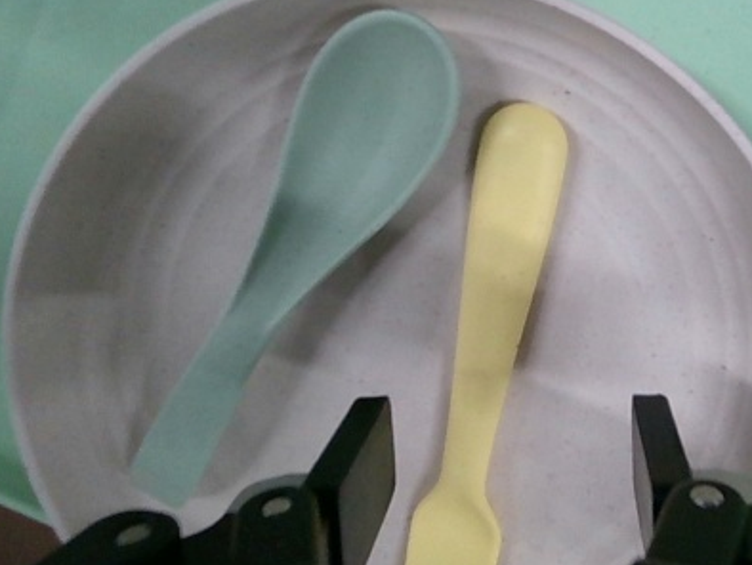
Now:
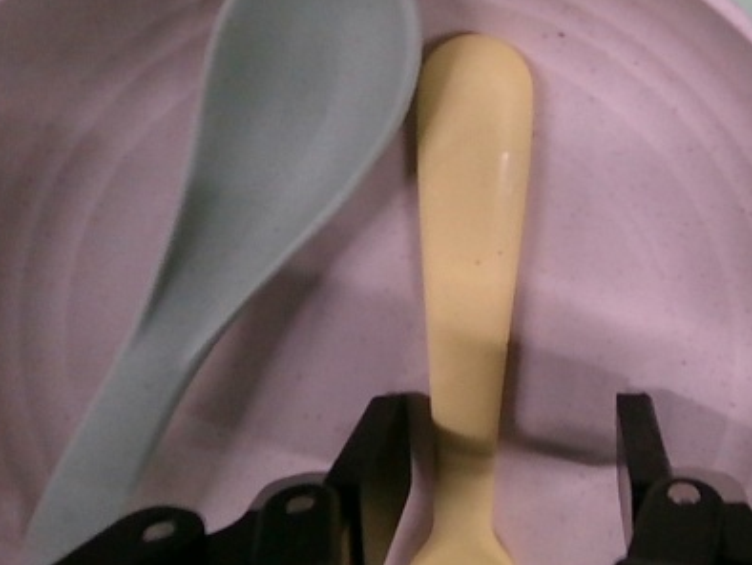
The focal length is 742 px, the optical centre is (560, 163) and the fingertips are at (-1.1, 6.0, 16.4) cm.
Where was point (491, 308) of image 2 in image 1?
[511, 310]
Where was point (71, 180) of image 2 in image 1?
[182, 184]
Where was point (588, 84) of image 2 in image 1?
[587, 131]
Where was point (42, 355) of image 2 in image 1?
[151, 321]
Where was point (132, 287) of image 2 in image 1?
[223, 270]
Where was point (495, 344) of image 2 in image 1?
[509, 338]
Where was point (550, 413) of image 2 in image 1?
[546, 389]
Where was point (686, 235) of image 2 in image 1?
[659, 254]
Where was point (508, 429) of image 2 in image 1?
[512, 400]
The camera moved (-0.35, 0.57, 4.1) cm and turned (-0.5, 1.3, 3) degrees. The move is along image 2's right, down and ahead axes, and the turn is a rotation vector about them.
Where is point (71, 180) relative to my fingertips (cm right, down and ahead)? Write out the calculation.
Same point in image 1: (182, 184)
Lens distortion: small
With the camera's turn undone = (182, 184) rotated by (0.5, -1.3, -3) degrees = (162, 198)
Parallax in x = 162 - 71 = 91 px
Pixels from centre = 162 - 560 = -398 px
Depth = (focal length * move right - pixels from centre * move ahead) / parallax = (742 * (-0.35) - (-398) * 4.1) / 91 = (-259.7 - (-1631.8)) / 91 = 1372.1 / 91 = 15.1 cm
Right of the camera: about -10.1 cm
Down from the camera: about 0.4 cm
Offset = (right, down, depth) - fingertips = (-10.1, 0.4, 15.1) - (-1.1, 6.0, 16.4) = (-9.0, -5.6, -1.3) cm
If I closed now, would that point be between the fingertips? no
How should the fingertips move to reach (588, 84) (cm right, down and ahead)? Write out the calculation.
Same point in image 1: (587, 131)
Lens distortion: small
With the camera's turn undone = (587, 131) rotated by (0.5, -1.3, -3) degrees = (568, 124)
Parallax in y = 124 - 84 = 40 px
Pixels from centre = 124 - 163 = -39 px
Depth = (focal length * move down - pixels from centre * move ahead) / parallax = (742 * 0.57 - (-39) * 4.1) / 40 = (422.94 - (-159.9)) / 40 = 582.84 / 40 = 14.6 cm
Right of the camera = (x - centre x) * depth / focal length = (588 - 560) * 14.6 / 742 = 0.6 cm
Down from the camera = (y - centre y) * depth / focal length = (84 - 163) * 14.6 / 742 = -1.6 cm
Offset = (right, down, depth) - fingertips = (0.6, -1.6, 14.6) - (-1.1, 6.0, 16.4) = (1.7, -7.6, -1.8) cm
If I closed now, would that point be between the fingertips? no
